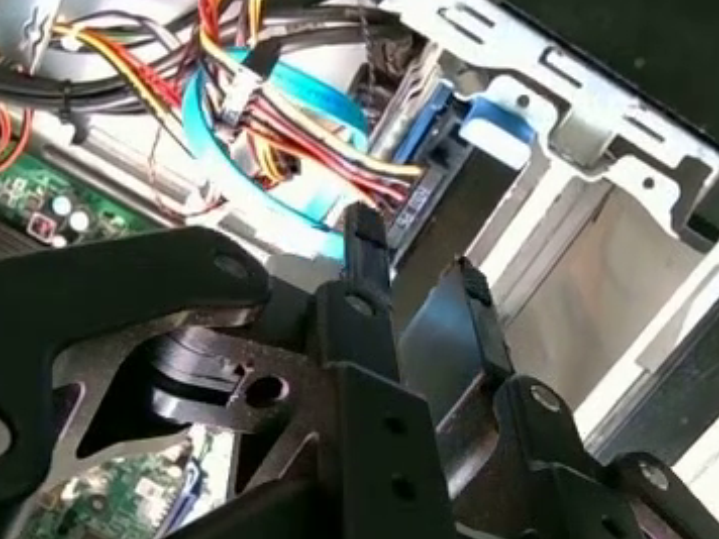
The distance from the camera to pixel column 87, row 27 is 11.4 in.
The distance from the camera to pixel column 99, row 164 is 14.0 in.
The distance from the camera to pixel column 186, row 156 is 13.9 in.
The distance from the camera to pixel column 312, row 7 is 10.5 in.
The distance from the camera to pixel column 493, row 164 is 7.8 in.
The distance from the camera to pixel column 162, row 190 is 14.1 in.
